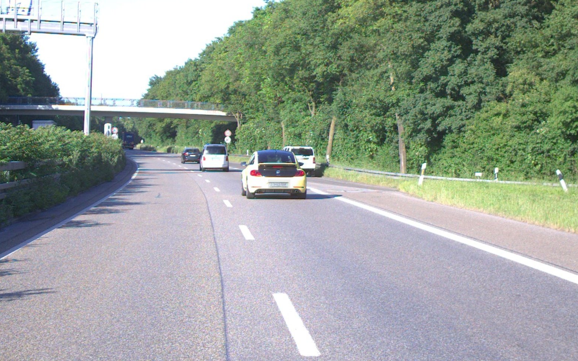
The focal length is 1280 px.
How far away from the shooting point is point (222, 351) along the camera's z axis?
9622 mm

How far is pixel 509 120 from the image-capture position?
5889 cm

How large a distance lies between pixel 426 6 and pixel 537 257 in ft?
144

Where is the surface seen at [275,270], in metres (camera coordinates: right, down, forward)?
(-0.16, 1.13, 16.16)

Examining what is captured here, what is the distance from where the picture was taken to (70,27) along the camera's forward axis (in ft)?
229

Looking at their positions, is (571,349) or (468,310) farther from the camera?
(468,310)

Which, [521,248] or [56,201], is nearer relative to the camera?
[521,248]

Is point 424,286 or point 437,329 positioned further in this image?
point 424,286

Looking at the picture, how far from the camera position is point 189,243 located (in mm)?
20252

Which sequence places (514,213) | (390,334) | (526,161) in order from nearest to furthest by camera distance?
(390,334)
(514,213)
(526,161)

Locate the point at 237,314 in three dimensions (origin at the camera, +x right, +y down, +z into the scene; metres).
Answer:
(-0.47, 1.22, 11.70)

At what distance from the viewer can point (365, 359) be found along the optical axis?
9.28 m

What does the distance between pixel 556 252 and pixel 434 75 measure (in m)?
42.0

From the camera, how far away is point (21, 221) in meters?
24.6

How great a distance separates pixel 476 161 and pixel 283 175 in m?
24.8

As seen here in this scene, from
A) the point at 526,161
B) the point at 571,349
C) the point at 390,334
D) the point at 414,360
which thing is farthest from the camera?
the point at 526,161

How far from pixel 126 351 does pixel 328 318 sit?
2657 millimetres

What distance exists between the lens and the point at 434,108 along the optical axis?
61.2 meters

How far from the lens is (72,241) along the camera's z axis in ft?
65.9

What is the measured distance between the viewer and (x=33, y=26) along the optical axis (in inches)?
2736

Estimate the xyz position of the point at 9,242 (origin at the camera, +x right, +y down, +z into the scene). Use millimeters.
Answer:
(-4350, 962, 19781)

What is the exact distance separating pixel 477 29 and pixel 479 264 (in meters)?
44.4

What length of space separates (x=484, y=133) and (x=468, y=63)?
356 cm
